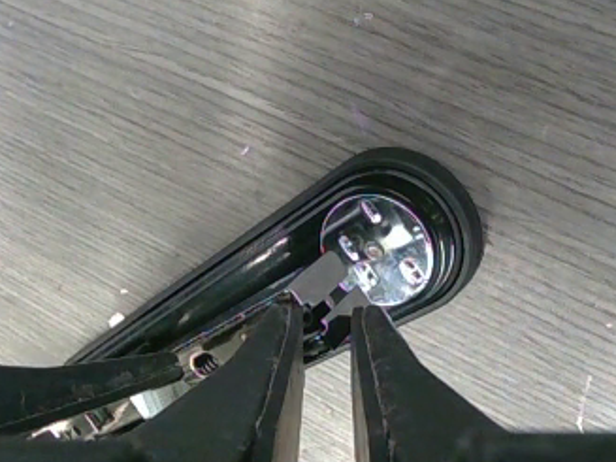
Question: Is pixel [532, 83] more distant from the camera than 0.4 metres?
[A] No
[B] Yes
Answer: [A]

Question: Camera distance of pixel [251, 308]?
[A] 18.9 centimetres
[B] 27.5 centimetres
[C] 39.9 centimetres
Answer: [A]

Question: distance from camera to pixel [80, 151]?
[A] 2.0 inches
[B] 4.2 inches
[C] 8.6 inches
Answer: [C]

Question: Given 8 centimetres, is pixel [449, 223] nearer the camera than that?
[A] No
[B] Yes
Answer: [A]

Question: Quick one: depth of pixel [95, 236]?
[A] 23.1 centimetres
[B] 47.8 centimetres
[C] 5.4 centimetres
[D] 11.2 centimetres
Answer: [A]

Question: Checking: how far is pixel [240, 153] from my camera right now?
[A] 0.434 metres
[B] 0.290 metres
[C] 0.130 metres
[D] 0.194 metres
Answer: [D]

